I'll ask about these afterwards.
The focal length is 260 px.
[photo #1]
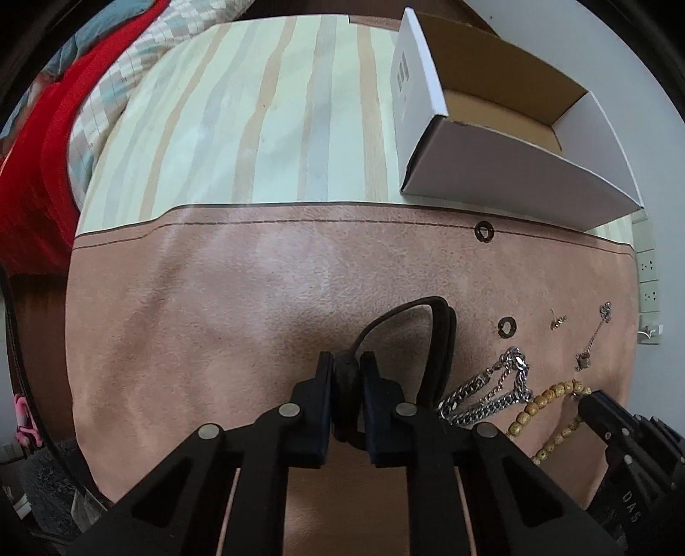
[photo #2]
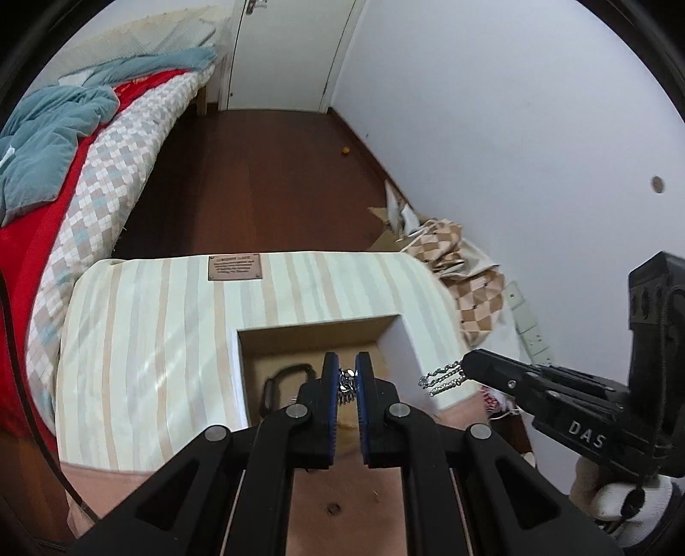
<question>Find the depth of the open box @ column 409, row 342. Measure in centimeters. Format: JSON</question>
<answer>{"value_cm": 27.1}</answer>
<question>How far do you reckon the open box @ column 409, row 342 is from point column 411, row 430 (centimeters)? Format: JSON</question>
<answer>{"value_cm": 20.7}</answer>
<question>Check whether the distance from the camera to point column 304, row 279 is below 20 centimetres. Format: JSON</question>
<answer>{"value": false}</answer>
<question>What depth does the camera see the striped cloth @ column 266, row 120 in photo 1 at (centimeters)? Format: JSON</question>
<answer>{"value_cm": 14.3}</answer>
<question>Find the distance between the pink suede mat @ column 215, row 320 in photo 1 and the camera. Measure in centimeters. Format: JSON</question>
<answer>{"value_cm": 12.8}</answer>
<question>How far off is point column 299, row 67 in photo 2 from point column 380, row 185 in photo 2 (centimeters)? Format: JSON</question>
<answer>{"value_cm": 127.2}</answer>
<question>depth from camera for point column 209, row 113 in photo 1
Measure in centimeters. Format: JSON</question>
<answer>{"value_cm": 14.4}</answer>
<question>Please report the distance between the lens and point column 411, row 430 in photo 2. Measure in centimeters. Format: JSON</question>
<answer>{"value_cm": 7.0}</answer>
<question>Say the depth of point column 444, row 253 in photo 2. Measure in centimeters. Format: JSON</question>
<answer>{"value_cm": 71.9}</answer>
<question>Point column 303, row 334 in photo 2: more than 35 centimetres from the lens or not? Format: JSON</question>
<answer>{"value": false}</answer>
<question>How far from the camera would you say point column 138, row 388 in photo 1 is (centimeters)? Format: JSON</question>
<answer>{"value_cm": 12.0}</answer>
